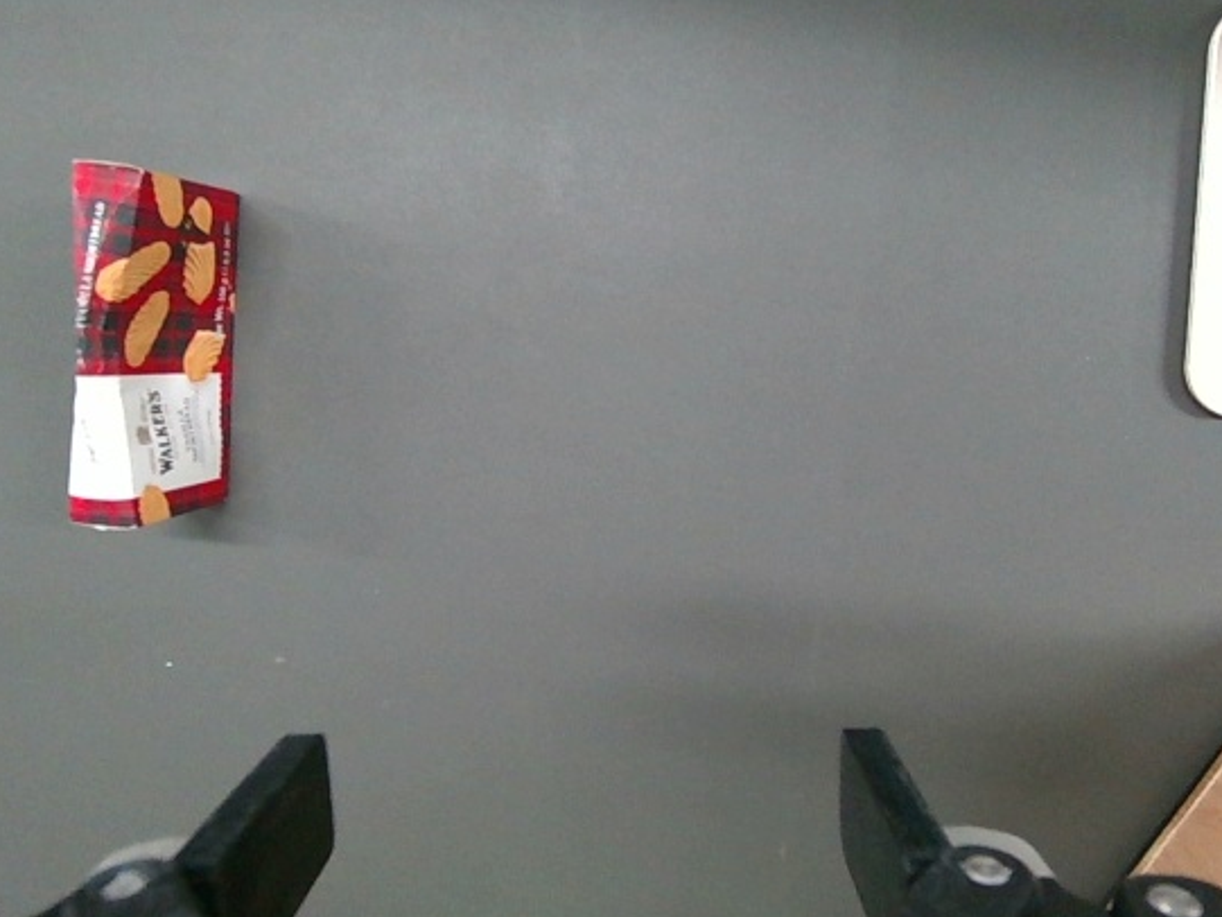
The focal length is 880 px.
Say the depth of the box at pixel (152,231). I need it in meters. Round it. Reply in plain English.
The distance between the lens and the box at pixel (152,231) is 0.52m.

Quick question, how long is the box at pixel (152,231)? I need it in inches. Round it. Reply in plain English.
From one end to the other, the box at pixel (152,231) is roughly 8in.

